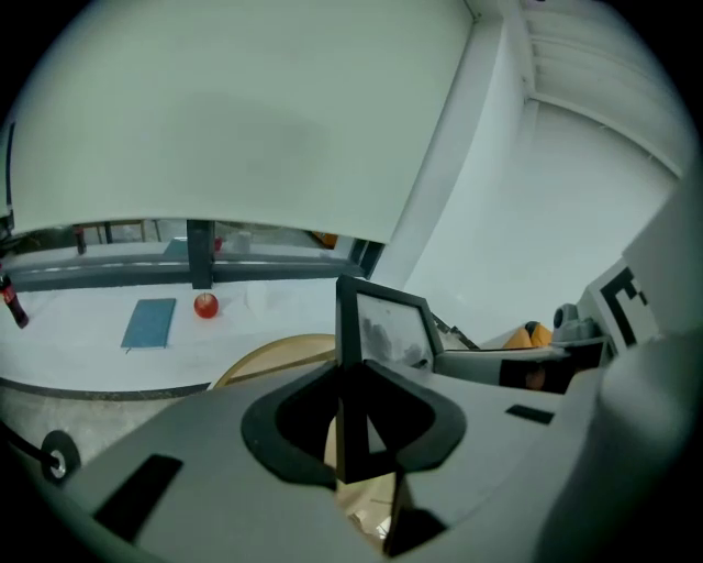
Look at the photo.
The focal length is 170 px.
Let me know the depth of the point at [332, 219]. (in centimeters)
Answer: 63.7
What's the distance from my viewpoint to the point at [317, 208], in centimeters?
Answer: 57.5
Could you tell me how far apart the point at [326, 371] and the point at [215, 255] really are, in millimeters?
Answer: 831
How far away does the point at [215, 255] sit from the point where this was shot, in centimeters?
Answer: 63.5
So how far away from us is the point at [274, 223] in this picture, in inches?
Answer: 20.3
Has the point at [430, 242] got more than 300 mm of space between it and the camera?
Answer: yes
